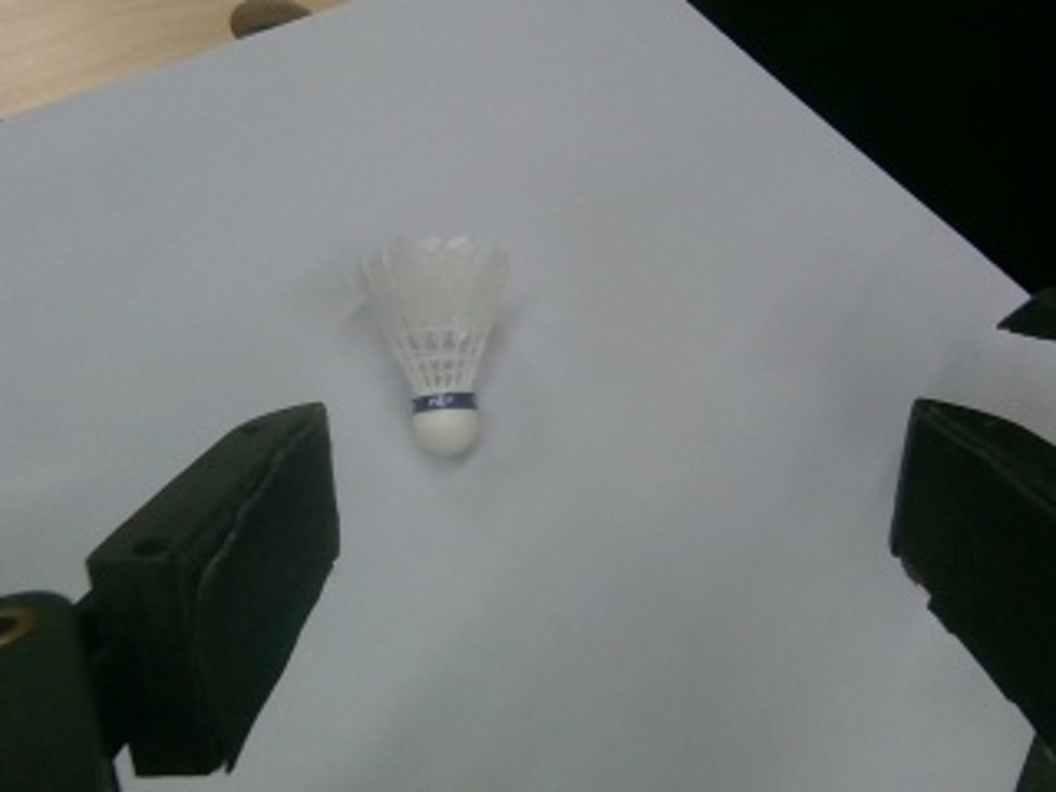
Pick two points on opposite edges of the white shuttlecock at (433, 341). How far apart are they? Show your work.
Real span ≈ 8.1 cm
Edge pixels: (433, 239), (433, 453)
Span in pixels = 453 - 239 = 214 px
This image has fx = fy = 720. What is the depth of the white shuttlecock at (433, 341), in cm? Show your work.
Distance from the camera = focal length * real span / span in pixels = 720 * 8.1 / 214 = 27.3 cm
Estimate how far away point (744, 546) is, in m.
0.316
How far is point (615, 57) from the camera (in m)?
0.439
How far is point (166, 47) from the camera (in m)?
0.364
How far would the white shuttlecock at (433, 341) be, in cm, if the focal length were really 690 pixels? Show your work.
Distance from the camera = focal length * real span / span in pixels = 690 * 8.1 / 214 = 26.1 cm
